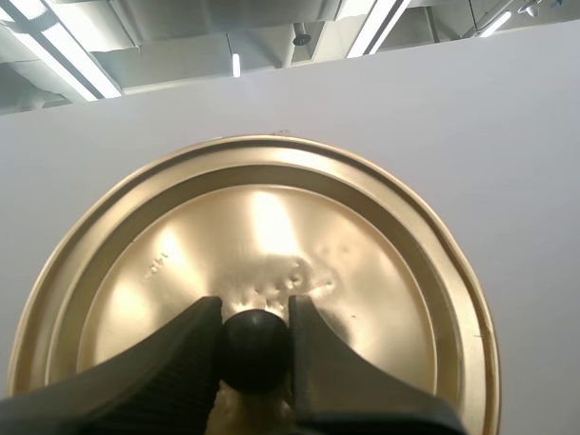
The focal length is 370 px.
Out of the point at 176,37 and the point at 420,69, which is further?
the point at 176,37

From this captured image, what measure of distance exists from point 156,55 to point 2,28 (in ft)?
3.246

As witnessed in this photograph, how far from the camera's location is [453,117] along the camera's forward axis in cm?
37.9

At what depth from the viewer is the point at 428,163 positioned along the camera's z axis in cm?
36.7

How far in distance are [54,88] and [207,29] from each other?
1204mm

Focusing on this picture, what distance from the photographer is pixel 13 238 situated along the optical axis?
1.020 ft

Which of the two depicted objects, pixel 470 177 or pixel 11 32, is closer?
pixel 470 177

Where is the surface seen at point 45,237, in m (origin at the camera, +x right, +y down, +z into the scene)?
(-0.207, 0.017, 0.314)

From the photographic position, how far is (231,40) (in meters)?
2.925

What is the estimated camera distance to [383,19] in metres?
2.401

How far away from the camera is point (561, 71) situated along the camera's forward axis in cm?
40.0

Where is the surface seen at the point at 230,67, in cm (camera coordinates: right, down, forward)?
(-46.7, -119.4, 294.3)

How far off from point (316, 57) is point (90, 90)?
171.5 centimetres

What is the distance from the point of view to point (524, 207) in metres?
0.373

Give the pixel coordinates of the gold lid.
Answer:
(261, 279)

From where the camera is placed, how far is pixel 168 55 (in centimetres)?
289.3

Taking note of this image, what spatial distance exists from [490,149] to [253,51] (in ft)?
9.533

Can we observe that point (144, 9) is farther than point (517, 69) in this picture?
Yes
